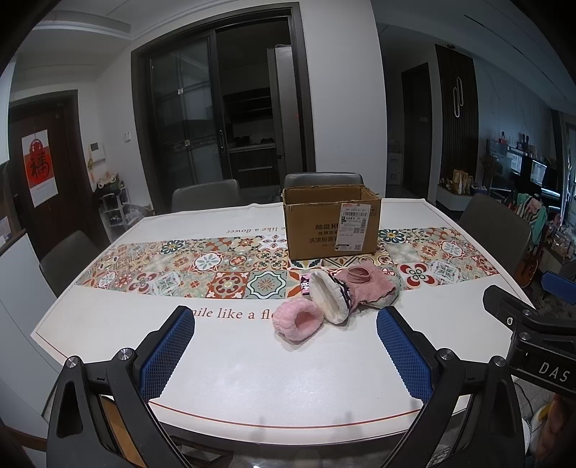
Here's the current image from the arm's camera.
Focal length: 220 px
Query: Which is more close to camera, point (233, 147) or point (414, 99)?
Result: point (414, 99)
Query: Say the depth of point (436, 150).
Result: approx. 7.3 feet
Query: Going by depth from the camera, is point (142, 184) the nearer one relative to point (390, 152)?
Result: yep
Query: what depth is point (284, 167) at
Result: approx. 6.2 feet
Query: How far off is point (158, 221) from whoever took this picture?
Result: approx. 3.1 feet
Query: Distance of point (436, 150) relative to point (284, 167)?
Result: approx. 6.8 feet
